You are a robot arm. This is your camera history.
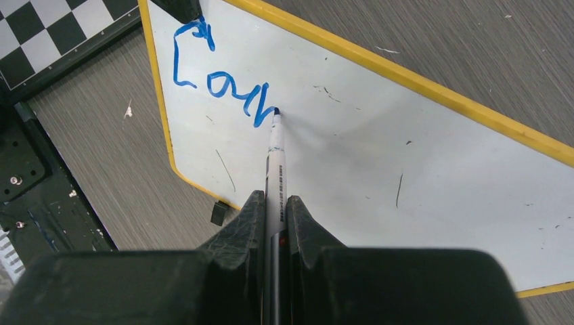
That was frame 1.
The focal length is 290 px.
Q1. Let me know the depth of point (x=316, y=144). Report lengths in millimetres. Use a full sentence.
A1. The image puts point (x=316, y=144) at a depth of 182 mm.

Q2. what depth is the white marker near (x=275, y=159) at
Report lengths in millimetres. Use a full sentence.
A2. From the lens, the white marker near (x=275, y=159) is about 147 mm away.

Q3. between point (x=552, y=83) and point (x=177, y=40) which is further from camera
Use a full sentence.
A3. Out of point (x=552, y=83) and point (x=177, y=40), the one further from the camera is point (x=552, y=83).

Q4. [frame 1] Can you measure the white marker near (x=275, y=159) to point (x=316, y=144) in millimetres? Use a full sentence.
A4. Between the white marker near (x=275, y=159) and point (x=316, y=144), the distance is 44 mm.

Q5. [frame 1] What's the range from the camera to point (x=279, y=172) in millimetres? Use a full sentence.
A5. In camera coordinates, point (x=279, y=172) has a depth of 142 mm.

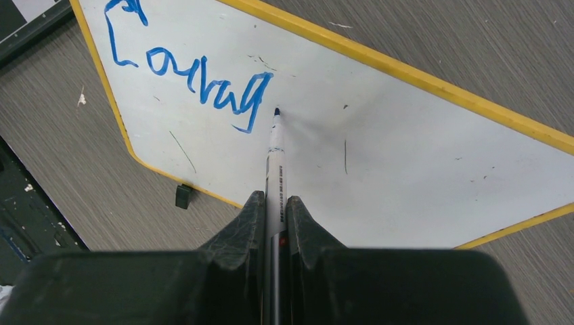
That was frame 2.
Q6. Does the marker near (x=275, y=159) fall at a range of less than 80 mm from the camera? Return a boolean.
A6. false

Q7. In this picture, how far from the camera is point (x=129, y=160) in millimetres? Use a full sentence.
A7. From the viewpoint of this photo, point (x=129, y=160) is 324 mm away.

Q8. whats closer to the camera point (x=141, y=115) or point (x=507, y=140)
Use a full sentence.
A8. Weighing point (x=141, y=115) against point (x=507, y=140) for camera distance, the nearer is point (x=507, y=140).

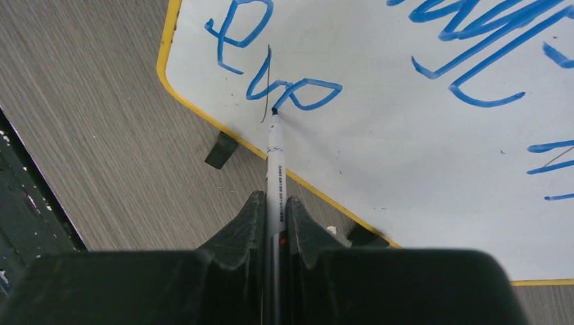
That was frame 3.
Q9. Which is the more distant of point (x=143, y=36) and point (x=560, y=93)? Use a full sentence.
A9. Looking at point (x=143, y=36) and point (x=560, y=93), the one further back is point (x=143, y=36).

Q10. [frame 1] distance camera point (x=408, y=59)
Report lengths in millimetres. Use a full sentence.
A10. The camera depth at point (x=408, y=59) is 304 mm.

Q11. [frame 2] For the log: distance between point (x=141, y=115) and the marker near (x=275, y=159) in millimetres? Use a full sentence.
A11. distance from point (x=141, y=115) to the marker near (x=275, y=159) is roughly 141 mm

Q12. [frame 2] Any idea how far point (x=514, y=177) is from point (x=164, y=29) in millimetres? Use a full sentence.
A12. distance from point (x=514, y=177) to point (x=164, y=29) is roughly 199 mm

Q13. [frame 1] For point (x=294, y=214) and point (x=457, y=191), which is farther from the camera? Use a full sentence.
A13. Between point (x=457, y=191) and point (x=294, y=214), the one that lies farther from the camera is point (x=457, y=191).

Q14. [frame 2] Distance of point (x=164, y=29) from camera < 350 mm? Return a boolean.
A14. true

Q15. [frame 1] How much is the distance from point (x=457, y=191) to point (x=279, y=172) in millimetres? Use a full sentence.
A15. A string stretched from point (x=457, y=191) to point (x=279, y=172) would measure 99 mm.

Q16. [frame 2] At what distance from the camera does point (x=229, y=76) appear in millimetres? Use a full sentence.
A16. Measured from the camera, point (x=229, y=76) is 166 mm away.

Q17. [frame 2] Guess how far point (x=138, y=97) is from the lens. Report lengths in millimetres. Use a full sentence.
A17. The distance between the lens and point (x=138, y=97) is 212 mm.

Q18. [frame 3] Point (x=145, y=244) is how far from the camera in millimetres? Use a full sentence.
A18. The depth of point (x=145, y=244) is 238 mm.

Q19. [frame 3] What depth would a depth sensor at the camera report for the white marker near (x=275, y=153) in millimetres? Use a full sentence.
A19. The range from the camera to the white marker near (x=275, y=153) is 148 mm.

